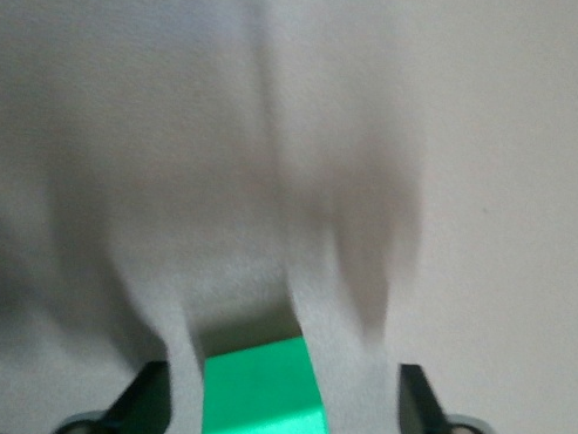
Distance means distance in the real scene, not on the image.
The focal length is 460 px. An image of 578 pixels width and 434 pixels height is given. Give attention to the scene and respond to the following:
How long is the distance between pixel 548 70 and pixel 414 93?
0.146ft

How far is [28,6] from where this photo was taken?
115 mm

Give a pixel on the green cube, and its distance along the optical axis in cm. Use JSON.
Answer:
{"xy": [265, 421], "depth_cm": 12.3}

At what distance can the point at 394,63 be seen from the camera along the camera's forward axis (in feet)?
0.429

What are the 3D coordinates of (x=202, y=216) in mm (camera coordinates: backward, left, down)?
(-138, 26, 0)

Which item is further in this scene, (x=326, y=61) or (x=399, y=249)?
(x=399, y=249)

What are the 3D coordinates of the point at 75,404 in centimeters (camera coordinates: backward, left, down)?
(-15.3, 7.1, 6.2)

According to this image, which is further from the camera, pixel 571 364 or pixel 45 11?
pixel 571 364

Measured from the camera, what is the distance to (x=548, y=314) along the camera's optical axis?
0.563 feet

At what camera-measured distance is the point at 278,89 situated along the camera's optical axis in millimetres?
128

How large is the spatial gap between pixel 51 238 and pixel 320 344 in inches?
3.65

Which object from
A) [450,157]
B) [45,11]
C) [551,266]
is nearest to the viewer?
[45,11]

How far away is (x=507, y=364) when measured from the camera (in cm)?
17.7

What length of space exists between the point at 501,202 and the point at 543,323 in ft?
0.194

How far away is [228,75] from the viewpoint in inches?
4.92

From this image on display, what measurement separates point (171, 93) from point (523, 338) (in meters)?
0.157

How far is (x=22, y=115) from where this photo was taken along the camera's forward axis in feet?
0.401

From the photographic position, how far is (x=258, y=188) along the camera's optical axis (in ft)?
0.451
